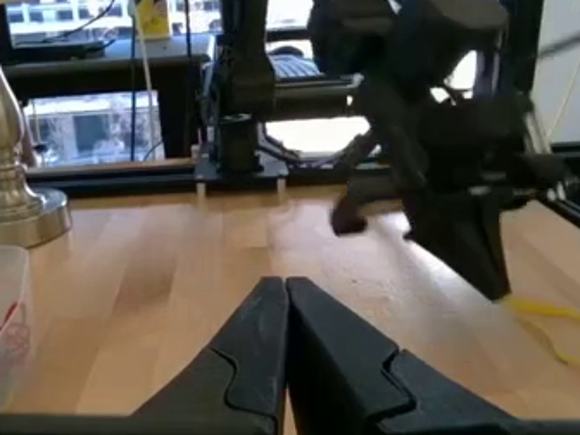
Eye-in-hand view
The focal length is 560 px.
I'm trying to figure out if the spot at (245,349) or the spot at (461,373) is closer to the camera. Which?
the spot at (245,349)
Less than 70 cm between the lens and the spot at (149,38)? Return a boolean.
false
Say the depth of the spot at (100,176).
77.2 cm
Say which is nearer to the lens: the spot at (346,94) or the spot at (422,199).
the spot at (422,199)
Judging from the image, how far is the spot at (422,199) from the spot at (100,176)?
50.8 cm
